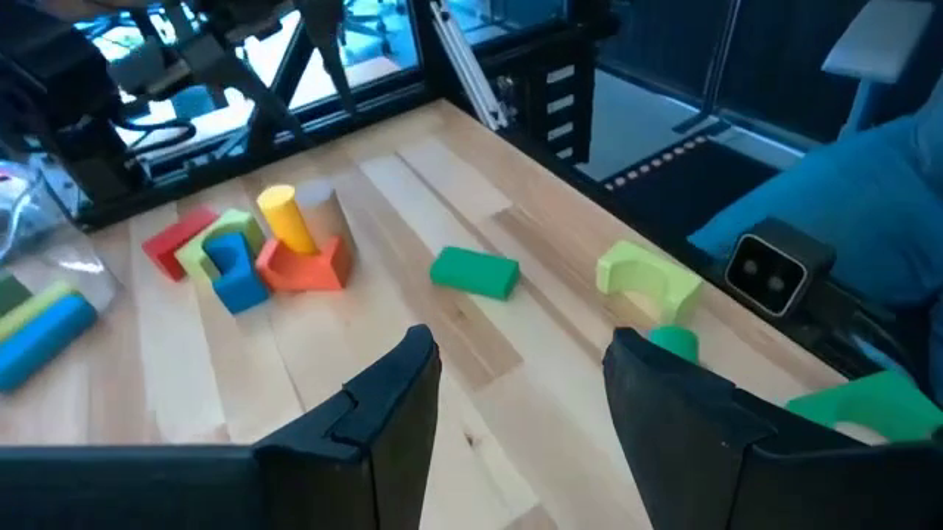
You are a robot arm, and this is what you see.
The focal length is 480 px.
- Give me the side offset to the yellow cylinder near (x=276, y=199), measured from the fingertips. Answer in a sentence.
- I'd say 0.160 meters to the left.
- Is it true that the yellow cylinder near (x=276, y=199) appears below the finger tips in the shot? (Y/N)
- N.
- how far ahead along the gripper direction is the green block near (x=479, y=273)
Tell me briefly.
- Roughly 0.224 meters.
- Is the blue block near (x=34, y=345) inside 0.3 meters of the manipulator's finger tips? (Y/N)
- N
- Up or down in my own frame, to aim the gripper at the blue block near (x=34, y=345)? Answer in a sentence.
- The gripper should go down.
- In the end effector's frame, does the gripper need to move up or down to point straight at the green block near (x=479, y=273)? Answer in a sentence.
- It's down in the gripper's frame.
